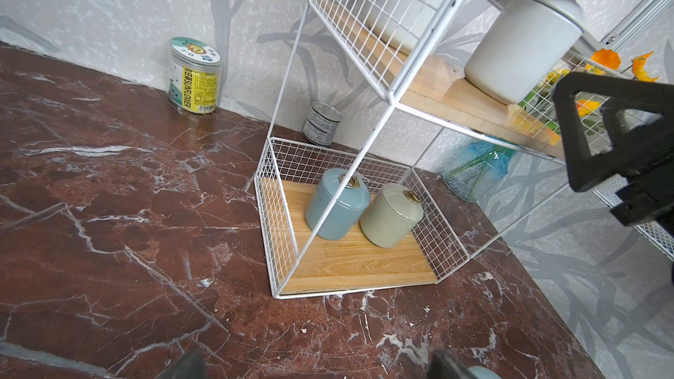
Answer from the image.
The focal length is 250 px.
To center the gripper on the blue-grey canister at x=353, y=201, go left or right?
right
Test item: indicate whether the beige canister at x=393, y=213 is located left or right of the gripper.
right
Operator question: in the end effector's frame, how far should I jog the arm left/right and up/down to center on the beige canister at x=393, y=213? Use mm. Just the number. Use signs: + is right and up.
116, -72
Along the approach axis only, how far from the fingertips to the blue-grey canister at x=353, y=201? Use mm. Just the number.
250
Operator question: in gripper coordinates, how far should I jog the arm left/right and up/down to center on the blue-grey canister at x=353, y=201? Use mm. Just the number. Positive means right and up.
51, -42
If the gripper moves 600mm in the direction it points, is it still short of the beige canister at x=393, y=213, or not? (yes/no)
No
